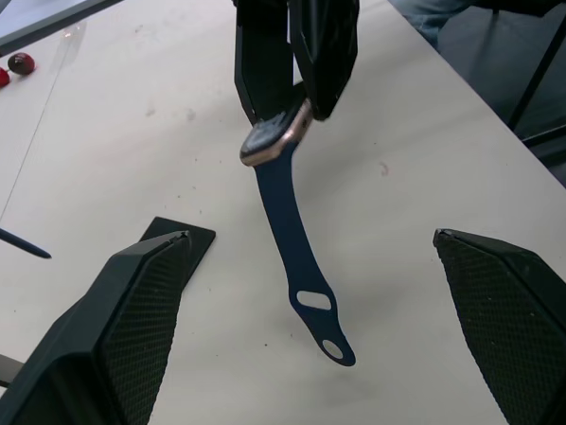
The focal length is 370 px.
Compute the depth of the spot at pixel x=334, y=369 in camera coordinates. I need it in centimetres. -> 16.3 cm
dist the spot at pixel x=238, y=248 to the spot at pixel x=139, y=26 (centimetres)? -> 43.4 cm
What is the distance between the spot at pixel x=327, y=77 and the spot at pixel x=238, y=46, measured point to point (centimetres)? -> 6.0 cm
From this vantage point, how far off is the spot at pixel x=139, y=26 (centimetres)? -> 50.8 cm
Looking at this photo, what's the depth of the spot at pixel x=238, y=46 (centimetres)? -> 16.7 cm
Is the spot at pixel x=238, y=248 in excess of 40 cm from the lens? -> no
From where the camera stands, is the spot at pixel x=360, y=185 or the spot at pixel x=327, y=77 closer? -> the spot at pixel x=327, y=77
